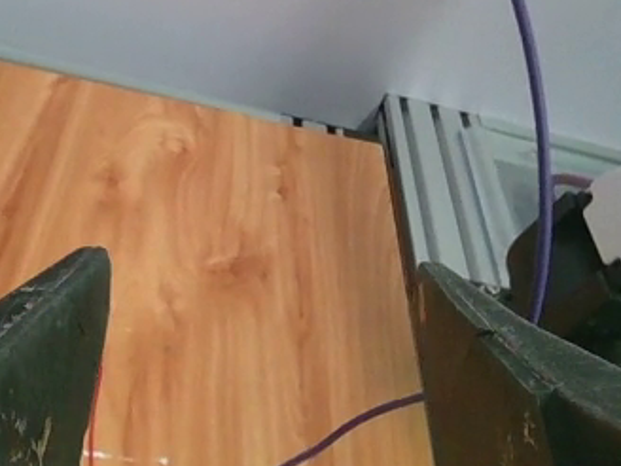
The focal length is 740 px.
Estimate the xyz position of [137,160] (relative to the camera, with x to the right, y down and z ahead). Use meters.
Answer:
(-0.120, -0.050, 0.503)

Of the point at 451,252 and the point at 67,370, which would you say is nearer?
the point at 67,370

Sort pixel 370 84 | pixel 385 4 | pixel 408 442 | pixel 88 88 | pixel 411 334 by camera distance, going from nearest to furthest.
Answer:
pixel 408 442 < pixel 411 334 < pixel 88 88 < pixel 385 4 < pixel 370 84

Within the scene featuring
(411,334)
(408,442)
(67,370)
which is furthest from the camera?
(411,334)

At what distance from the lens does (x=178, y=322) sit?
42.4 cm

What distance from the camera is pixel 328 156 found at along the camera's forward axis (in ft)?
1.879

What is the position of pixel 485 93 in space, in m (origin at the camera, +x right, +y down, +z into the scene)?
(0.156, -0.125, 0.667)

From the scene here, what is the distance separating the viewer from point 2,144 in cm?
47.3

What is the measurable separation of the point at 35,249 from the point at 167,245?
0.080 meters

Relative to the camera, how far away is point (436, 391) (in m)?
0.130

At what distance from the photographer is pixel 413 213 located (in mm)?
562

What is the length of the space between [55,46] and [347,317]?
34.1cm

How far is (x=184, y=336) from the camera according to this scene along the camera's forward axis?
0.419m

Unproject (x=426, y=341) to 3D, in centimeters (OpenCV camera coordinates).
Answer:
(2.1, 1.9, 13.7)

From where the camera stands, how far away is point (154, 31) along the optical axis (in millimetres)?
597

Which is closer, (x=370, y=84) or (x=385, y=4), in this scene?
(x=385, y=4)

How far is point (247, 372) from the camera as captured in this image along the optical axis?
41.7cm

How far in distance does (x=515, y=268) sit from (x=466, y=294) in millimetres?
250

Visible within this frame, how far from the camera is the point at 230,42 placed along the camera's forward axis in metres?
0.609

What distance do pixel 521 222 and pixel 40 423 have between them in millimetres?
530

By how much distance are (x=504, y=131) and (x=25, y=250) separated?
1.437 feet

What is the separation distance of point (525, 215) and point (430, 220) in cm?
9.1
